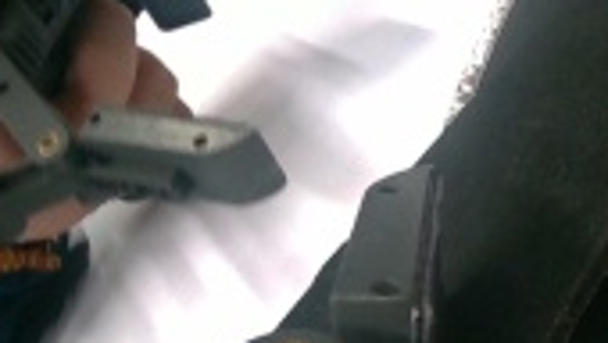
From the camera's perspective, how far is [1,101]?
0.202m

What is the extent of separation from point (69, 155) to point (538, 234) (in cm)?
12.4

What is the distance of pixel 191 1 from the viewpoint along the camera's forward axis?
26.3 centimetres

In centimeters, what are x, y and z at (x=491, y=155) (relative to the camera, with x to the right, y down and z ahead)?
(3.1, -0.3, 12.5)

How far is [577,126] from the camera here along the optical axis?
0.110 meters

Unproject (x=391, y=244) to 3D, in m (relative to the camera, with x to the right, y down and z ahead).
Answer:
(0.009, 0.008, 0.082)

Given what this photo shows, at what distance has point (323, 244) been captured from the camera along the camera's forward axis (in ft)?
0.708

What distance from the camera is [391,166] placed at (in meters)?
0.206

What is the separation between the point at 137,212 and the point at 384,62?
0.492 ft

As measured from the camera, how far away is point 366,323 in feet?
0.235

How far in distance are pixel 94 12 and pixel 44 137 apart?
0.074 meters

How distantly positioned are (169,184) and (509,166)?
0.091 meters

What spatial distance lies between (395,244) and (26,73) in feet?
0.545

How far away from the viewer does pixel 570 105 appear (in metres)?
0.116

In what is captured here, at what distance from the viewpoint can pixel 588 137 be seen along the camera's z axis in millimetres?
105

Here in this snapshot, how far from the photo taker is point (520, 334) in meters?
0.090

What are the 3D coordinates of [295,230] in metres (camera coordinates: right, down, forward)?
(-0.001, 0.017, 0.231)
